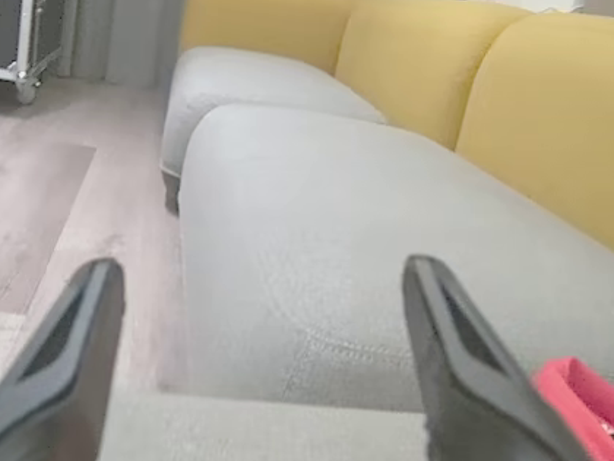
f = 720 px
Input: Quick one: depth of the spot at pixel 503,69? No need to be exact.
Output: The depth is 156 centimeters.
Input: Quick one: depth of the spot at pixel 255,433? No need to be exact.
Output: The depth is 39 centimeters.
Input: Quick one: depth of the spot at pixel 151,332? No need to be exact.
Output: The depth is 122 centimeters.
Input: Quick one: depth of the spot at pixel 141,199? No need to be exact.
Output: The depth is 186 centimeters.
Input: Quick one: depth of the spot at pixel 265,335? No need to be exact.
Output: The depth is 64 centimeters.
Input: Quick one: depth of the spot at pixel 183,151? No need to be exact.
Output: The depth is 176 centimeters.
